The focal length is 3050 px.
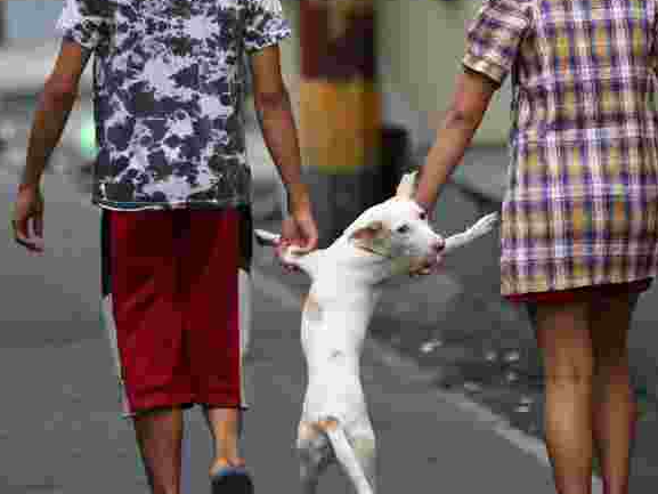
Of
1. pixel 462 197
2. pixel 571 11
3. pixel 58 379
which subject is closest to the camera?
pixel 571 11

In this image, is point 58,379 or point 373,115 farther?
point 373,115

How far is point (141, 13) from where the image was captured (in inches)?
273

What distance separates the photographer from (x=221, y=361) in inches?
281

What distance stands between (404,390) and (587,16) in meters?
3.51

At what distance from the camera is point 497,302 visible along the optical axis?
479 inches

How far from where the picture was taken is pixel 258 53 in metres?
7.02

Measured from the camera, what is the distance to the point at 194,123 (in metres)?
6.98

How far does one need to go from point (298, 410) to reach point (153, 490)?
2539 mm

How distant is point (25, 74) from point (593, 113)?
1883 cm

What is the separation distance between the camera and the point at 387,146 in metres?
14.1

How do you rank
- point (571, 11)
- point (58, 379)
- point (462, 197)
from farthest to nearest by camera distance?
point (462, 197)
point (58, 379)
point (571, 11)

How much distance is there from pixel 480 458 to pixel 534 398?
1.28m

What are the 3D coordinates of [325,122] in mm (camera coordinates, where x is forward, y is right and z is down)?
(13936, -16, -567)

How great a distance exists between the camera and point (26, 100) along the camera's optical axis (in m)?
23.1

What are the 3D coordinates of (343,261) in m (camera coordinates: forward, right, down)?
(7.03, 0.03, 0.03)

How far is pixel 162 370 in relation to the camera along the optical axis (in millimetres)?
7092

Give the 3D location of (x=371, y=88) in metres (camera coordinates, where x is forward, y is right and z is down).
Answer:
(13.96, 0.19, -0.72)

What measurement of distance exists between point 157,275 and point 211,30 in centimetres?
58

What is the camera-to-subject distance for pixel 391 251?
696cm

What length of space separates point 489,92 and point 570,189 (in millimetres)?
291

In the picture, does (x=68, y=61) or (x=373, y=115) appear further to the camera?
(x=373, y=115)

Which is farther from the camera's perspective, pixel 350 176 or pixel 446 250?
pixel 350 176
